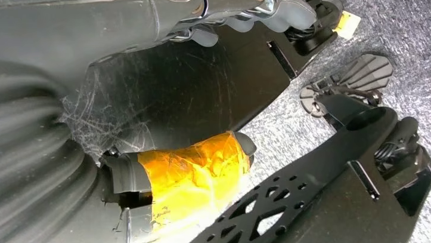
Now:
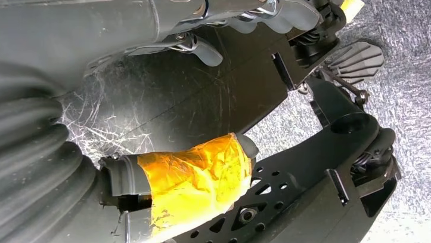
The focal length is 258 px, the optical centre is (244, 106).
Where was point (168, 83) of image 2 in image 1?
[163, 70]
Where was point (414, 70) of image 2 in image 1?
[427, 74]
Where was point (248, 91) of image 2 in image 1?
[247, 77]
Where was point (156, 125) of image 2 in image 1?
[153, 112]
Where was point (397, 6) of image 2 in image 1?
[394, 15]
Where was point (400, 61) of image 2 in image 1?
[410, 68]
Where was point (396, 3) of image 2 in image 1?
[391, 12]
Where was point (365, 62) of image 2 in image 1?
[374, 75]
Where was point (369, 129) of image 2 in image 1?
[388, 118]
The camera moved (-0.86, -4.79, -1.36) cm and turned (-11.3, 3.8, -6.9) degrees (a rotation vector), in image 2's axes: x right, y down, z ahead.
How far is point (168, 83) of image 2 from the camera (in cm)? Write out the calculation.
In image 1: (163, 70)
Lens distortion: small
Without the rotation = (163, 70) rotated by (11.3, -3.8, 6.9) degrees = (147, 3)
Shift in y = 3 - 83 = -80 px
Pixels from centre = 3 - 106 = -103 px
Depth = (focal length * move down - pixels from centre * move ahead) / shift = (258 * (-4.79) - (-103) * (-1.36)) / (-80) = (-1235.82 - 140.08) / (-80) = -1375.9 / (-80) = 17.2 cm
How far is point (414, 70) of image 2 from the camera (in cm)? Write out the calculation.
In image 1: (427, 74)
Lens distortion: small
Without the rotation = (427, 74) rotated by (11.3, -3.8, 6.9) degrees = (414, 45)
Shift in y = 45 - 70 = -25 px
Pixels from centre = 45 - 106 = -61 px
Depth = (focal length * move down - pixels from centre * move ahead) / shift = (258 * (-4.79) - (-61) * (-1.36)) / (-25) = (-1235.82 - 82.96) / (-25) = -1318.78 / (-25) = 52.8 cm
